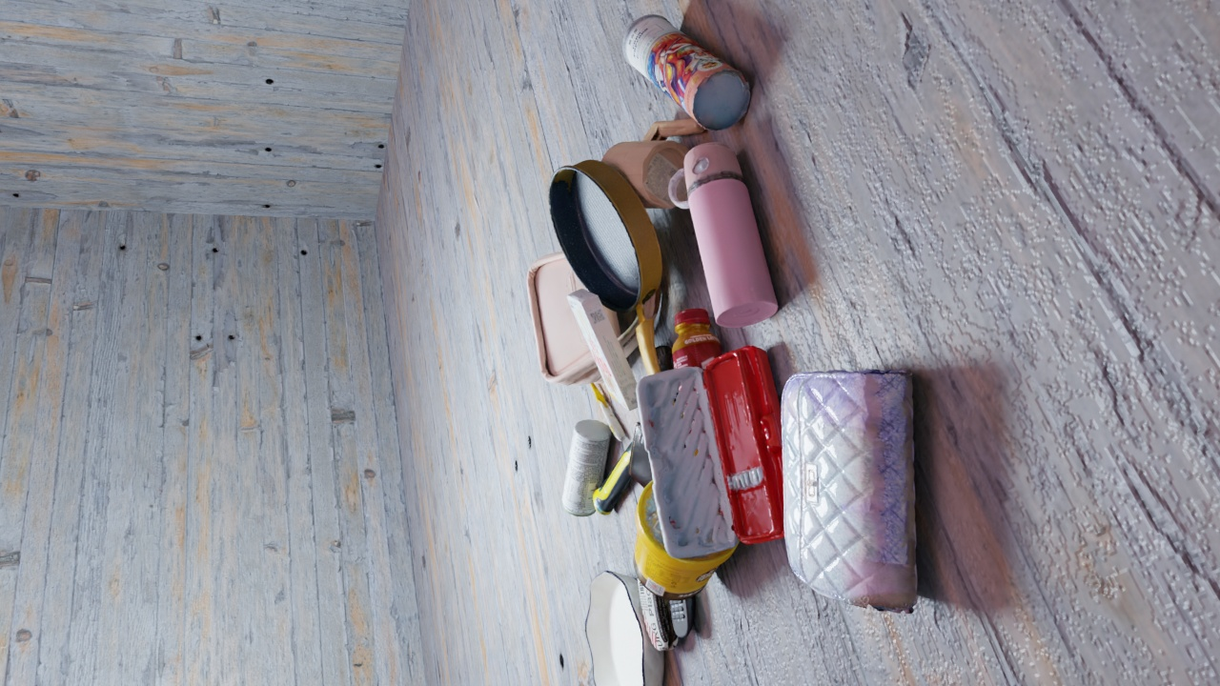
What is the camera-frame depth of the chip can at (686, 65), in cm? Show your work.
Edges: (631, 24), (742, 118)
True size parallel to the image plane ~ 16.9 cm
Size in the image = sqrt((742 - 631)**2 + (118 - 24)**2) = 145 px
Focal length ~ 870 px
Distance from the camera = focal length * true size / size in the image = 870 * 16.9 / 145 = 101.4 cm
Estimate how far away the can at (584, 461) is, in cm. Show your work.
Edges: (595, 419), (576, 516)
True size parallel to the image plane ~ 15.1 cm
Size in the image = sqrt((595 - 576)**2 + (516 - 419)**2) = 99 px
Distance from the camera = focal length * true size / size in the image = 870 * 15.1 / 99 = 132.7 cm
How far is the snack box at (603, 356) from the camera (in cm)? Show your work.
Edges: (581, 289), (634, 409)
True size parallel to the image plane ~ 17.1 cm
Size in the image = sqrt((634 - 581)**2 + (409 - 289)**2) = 131 px
Distance from the camera = focal length * true size / size in the image = 870 * 17.1 / 131 = 113.6 cm
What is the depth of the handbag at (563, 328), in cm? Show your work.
Edges: (561, 253), (561, 384)
True size parallel to the image plane ~ 18.5 cm
Size in the image = 384 - 253 = 131 px
Distance from the camera = focal length * true size / size in the image = 870 * 18.5 / 131 = 122.9 cm
